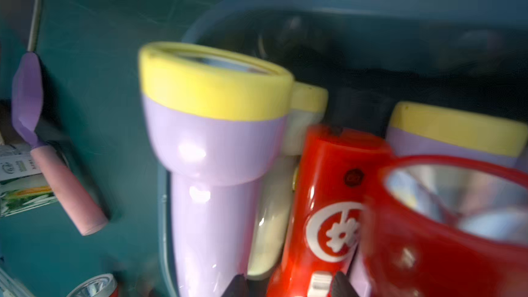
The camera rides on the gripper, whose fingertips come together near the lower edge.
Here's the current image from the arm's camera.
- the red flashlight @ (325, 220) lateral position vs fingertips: 0.5 in to the right.
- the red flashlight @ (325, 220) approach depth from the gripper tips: 0.3 in.
